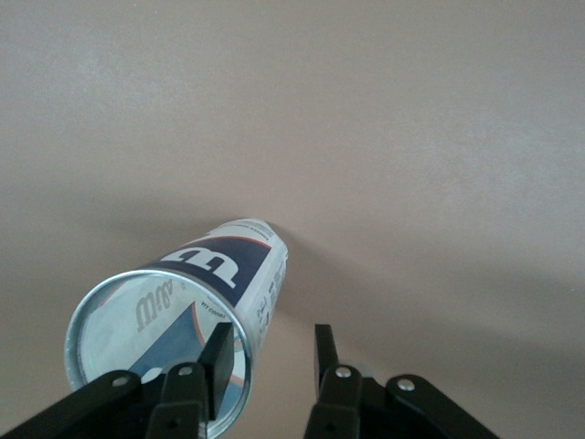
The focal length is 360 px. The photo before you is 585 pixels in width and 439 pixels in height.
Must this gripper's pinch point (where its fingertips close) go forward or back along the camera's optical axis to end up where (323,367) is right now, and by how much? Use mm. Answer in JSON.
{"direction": "back", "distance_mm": 37}

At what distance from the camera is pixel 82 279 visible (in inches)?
13.96

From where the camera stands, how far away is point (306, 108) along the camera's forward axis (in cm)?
32.1

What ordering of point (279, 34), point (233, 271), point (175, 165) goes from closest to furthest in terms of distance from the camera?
point (233, 271) < point (279, 34) < point (175, 165)

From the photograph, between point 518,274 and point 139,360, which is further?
point 518,274

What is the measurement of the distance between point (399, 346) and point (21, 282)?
387 millimetres

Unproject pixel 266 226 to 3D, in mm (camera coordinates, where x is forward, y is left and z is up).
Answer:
(322, 26, -3)

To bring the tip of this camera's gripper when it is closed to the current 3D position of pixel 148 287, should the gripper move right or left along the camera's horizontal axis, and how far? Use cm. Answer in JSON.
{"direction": "left", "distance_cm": 7.0}

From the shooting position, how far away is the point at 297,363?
1.156 ft

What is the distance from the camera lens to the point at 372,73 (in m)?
0.314

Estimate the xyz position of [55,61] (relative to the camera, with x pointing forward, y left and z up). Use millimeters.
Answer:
(329, 225, 151)

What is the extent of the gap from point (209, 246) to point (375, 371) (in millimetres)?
241

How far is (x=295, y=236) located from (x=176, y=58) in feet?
0.646

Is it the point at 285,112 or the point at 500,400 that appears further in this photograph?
the point at 500,400

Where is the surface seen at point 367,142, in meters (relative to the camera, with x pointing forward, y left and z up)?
(0.322, -0.066, 0.074)

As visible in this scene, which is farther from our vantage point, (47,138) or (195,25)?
(47,138)

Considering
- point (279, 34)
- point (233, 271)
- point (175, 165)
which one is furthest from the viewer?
point (175, 165)

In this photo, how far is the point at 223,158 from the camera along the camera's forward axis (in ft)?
1.087

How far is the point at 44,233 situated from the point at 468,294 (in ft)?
1.375

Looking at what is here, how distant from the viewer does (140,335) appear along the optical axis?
0.183 m

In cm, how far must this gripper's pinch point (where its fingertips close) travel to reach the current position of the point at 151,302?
7.8

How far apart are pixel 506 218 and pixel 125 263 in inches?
14.42

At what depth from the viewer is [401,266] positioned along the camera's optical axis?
0.334 m

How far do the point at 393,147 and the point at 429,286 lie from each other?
0.442 ft

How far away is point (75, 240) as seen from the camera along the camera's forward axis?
13.77 inches

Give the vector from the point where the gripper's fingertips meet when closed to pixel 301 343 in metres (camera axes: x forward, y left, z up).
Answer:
(0.185, -0.016, -0.056)

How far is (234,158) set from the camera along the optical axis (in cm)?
33.1
